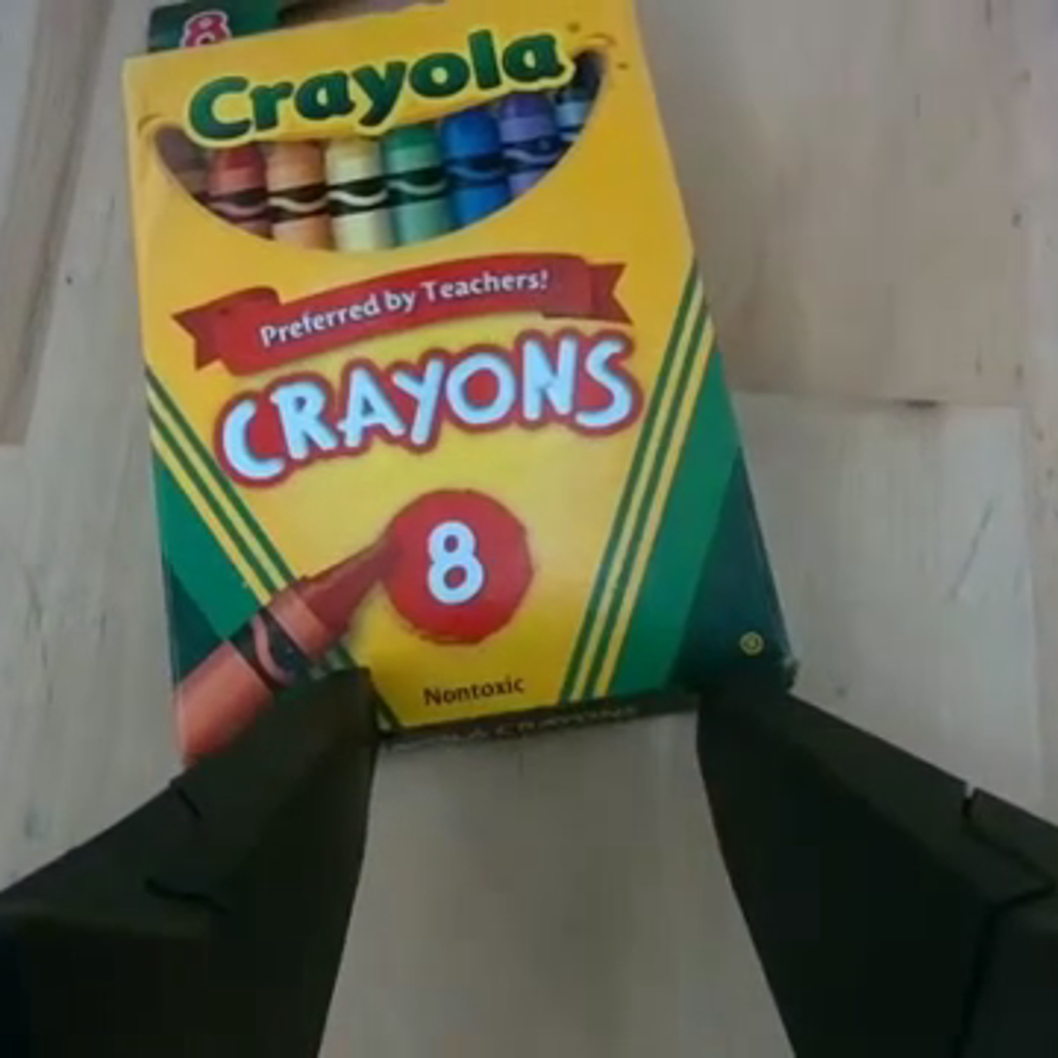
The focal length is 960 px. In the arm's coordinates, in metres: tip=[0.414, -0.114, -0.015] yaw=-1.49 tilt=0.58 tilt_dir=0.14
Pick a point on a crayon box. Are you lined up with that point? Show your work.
Crayon box: pixel (459, 512)
Spot straight below the gripper: (539, 702)
Gap right in the picture ≈ -0.009 m
Gap up in the picture ≈ 0.020 m
Picture right, in the arm's axes = (cos(yaw), sin(yaw)) = (cos(-1.49), sin(-1.49)) = (0.081, -0.997)
Picture up, in the arm's axes = (-sin(yaw), cos(yaw)) = (0.997, 0.081)
Move = gap right × picture right + gap up × picture up = -0.009 × (0.081, -0.997) + 0.020 × (0.997, 0.081) = (0.019, 0.011) m
Target = tip + move = (0.414, -0.114) + (0.019, 0.011) = (0.433, -0.103) m
Length of the move = √(0.019² + 0.011²) = 0.022 m
Lined up (within 0.02 m)? 0.022 ≥ 0.02, so no
